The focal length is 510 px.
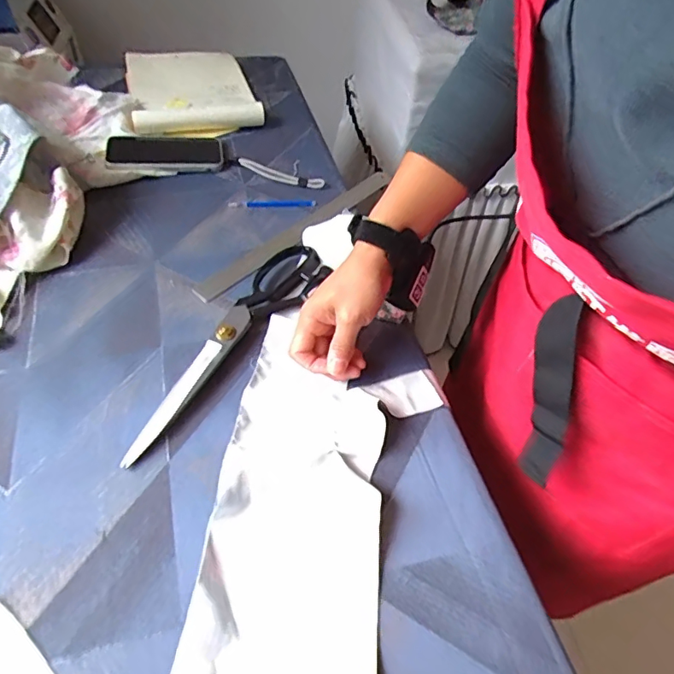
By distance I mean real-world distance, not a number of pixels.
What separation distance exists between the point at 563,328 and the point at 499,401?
15.3 cm

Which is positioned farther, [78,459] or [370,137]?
[370,137]

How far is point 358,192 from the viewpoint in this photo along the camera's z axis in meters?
0.674

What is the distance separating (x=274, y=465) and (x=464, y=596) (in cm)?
17.5

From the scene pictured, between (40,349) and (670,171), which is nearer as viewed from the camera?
(670,171)

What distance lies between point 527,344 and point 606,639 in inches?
42.36

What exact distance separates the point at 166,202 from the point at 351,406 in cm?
37.8

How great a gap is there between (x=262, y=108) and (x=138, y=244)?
0.312 meters

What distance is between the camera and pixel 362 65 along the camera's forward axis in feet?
4.119

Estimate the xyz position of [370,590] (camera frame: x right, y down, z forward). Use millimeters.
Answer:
(25, 186, 381)

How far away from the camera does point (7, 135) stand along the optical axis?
55.3 centimetres

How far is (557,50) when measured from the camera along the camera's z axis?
0.221 m

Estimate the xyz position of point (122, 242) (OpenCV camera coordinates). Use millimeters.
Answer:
(-252, -112, 595)

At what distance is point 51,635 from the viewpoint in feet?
1.160

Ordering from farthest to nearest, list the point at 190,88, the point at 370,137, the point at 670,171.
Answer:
the point at 370,137
the point at 190,88
the point at 670,171

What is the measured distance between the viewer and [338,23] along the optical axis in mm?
1280

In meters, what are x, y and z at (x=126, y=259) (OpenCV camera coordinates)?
(-0.239, -0.089, 0.575)

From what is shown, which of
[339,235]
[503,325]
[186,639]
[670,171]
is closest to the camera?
[670,171]

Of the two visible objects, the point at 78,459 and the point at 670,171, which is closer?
the point at 670,171

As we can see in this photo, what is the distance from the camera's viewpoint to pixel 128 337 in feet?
1.685

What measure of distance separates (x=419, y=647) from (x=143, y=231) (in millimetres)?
516

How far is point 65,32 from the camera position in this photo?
1.186 m

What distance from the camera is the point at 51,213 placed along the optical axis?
56.4 cm
